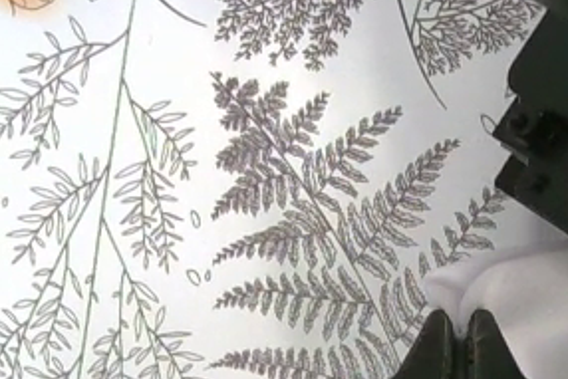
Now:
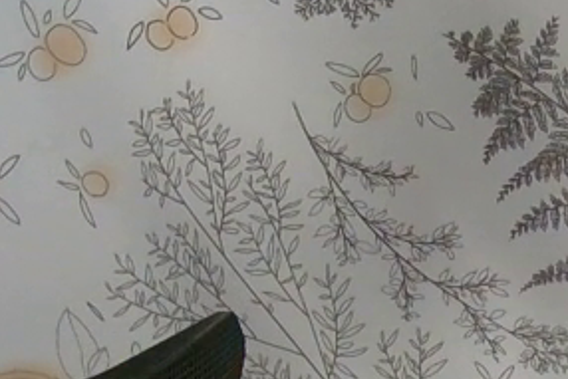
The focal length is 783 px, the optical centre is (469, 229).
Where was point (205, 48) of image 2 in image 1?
out of view
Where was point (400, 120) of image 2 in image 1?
out of view
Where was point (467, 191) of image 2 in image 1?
out of view
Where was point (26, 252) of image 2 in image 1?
out of view
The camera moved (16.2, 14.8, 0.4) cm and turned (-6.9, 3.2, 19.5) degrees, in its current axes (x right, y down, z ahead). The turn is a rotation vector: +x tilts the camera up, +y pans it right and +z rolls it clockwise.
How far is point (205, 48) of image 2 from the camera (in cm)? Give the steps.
Same point in image 1: out of view, so can't triangulate
Depth: about 23.5 cm
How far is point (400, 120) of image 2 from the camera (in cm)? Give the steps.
Same point in image 1: out of view, so can't triangulate
Depth: about 24.0 cm
